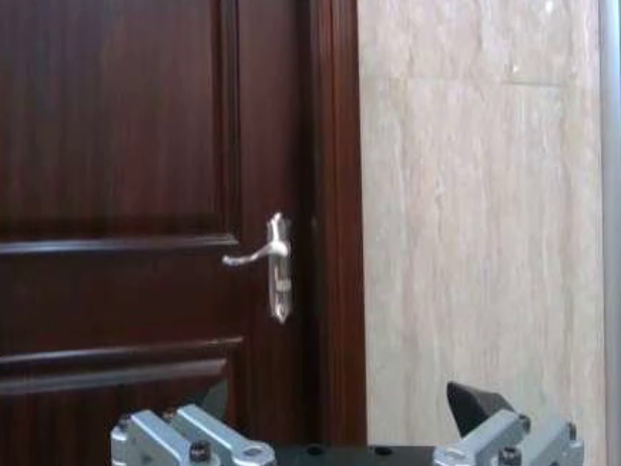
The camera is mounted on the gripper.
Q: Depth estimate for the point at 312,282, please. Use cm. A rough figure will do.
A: That's 81 centimeters.
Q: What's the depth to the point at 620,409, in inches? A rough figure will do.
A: Roughly 33 inches from the viewpoint.
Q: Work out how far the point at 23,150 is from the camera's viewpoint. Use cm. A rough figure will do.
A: Approximately 76 centimeters.
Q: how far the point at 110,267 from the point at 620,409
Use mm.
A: Best guess: 943 millimeters.
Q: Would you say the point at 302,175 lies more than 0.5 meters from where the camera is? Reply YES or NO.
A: YES
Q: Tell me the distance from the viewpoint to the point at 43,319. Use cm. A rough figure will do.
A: The camera is 76 centimeters from the point at 43,319.
